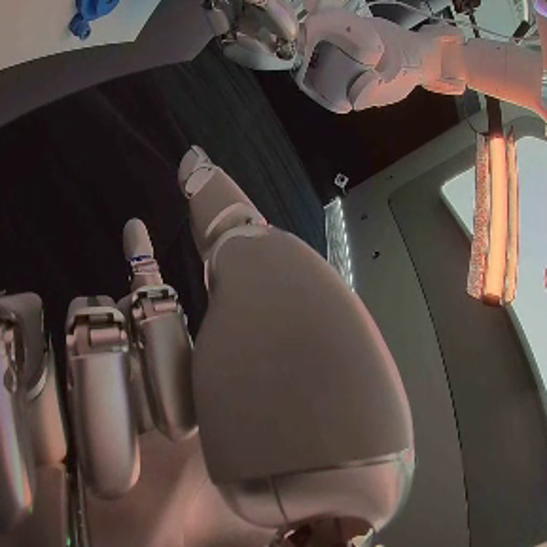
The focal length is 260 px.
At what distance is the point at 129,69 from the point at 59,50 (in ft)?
0.817

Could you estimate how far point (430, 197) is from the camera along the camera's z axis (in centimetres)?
217.0

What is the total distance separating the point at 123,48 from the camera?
0.316 metres

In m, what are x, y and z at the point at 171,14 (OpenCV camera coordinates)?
(-0.162, -0.386, 0.350)

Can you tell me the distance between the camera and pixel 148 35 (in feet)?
1.144

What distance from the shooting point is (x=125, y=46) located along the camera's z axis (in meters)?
0.316

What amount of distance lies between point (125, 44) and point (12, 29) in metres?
0.252

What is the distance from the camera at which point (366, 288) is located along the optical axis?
198.3cm

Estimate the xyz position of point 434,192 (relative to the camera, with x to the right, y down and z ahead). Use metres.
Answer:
(1.542, -0.587, 2.190)

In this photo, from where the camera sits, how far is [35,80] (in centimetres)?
18.1

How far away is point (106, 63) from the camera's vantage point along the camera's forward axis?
30.6 cm

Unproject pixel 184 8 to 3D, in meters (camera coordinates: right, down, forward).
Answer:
(-0.143, -0.413, 0.370)

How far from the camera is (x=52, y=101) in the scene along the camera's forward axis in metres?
0.242

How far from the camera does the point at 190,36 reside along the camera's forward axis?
1.687 feet
